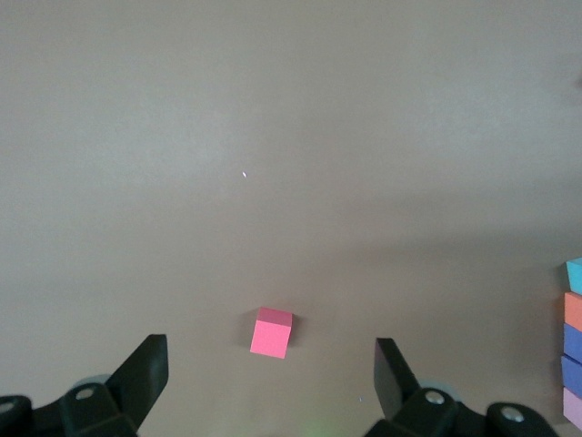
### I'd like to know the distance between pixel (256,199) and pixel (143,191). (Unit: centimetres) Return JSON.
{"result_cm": 20.0}

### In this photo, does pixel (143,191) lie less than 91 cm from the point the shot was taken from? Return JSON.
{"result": true}

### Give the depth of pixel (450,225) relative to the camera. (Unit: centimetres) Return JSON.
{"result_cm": 62.4}

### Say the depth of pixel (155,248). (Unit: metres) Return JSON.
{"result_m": 0.633}

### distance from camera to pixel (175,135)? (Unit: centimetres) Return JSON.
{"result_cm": 60.1}

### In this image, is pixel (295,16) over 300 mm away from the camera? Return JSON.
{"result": true}

